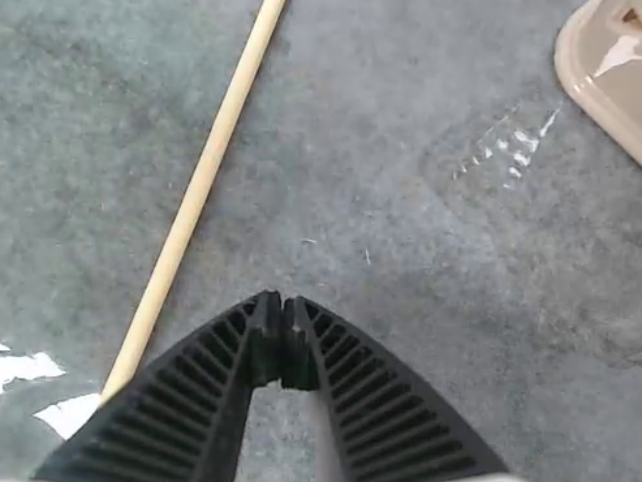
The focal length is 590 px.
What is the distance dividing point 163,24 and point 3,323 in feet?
0.32

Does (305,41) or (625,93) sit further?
(305,41)

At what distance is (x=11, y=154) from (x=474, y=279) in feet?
0.45

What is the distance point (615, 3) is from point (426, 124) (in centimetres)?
5.6

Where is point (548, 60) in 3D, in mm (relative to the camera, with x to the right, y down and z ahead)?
(68, -54, 173)

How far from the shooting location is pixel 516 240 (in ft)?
0.55

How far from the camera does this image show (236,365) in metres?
0.11

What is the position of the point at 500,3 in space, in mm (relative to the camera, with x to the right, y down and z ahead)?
(55, -73, 176)

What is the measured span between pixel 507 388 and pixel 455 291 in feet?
0.10

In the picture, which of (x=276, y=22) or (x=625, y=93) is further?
(x=276, y=22)

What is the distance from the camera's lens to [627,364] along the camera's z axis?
0.16 m

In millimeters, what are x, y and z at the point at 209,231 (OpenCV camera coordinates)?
(-32, -3, 168)

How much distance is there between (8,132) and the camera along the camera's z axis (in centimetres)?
17.3

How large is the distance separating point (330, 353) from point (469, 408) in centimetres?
6.7

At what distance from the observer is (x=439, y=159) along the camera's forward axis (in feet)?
0.56

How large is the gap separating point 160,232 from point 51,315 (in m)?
0.04

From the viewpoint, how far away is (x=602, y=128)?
0.557 ft

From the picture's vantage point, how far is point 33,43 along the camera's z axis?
17.7 cm

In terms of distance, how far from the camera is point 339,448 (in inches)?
3.41

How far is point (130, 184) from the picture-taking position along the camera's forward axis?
17.1cm
